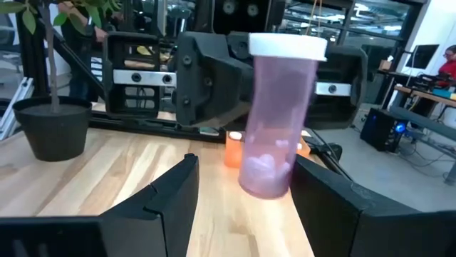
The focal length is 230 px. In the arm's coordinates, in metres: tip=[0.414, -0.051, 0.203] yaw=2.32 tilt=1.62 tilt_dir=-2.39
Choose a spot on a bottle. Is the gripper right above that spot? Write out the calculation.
Bottle: pixel (276, 135)
Where the gripper would land: below the image
Error right in the image ~ 0.005 m
Error up in the image ~ -0.017 m, after correcting for the viewing angle (in raw pixels, the point is above the landing spot)
Image right, in the arm's axes = (cos(yaw), sin(yaw)) = (cos(2.32), sin(2.32)) = (-0.681, 0.732)
Image up, in the arm's axes = (-sin(yaw), cos(yaw)) = (-0.732, -0.681)
Move = error right * image right + error up * image up = 0.005 * (-0.681, 0.732) + (-0.017) * (-0.732, -0.681) = (0.009, 0.015) m
Goal = tip + move = (0.414, -0.051) + (0.009, 0.015) = (0.423, -0.036) m
Distance to move = sqrt(0.009**2 + 0.015**2) = 0.017 m
Lined up (within 0.02 m)? 0.017 < 0.02, so yes
